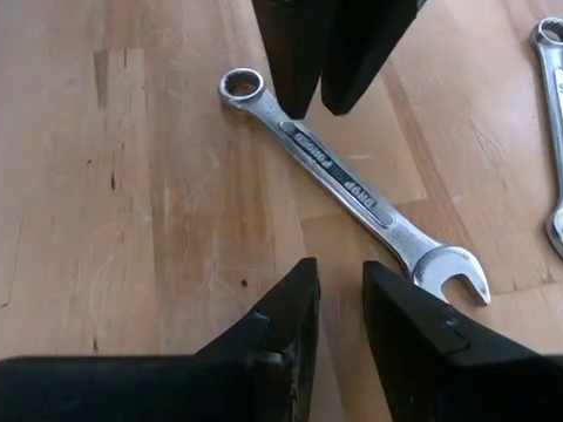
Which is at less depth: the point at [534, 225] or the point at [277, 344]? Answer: the point at [277, 344]
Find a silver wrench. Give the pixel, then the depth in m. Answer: [345, 189], 0.11 m
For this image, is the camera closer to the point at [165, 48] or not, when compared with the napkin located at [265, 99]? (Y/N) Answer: The camera can't see the napkin from here.
